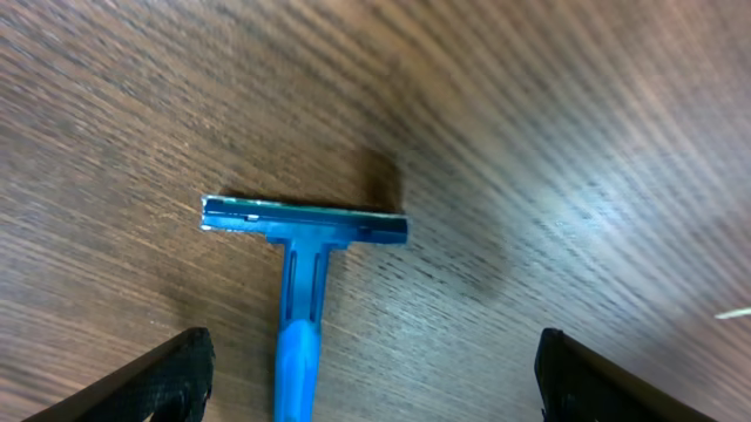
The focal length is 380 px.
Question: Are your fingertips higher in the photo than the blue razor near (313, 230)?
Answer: No.

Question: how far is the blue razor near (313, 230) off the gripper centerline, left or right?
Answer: From here, 1.2 centimeters left.

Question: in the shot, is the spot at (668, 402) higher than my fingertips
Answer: No.

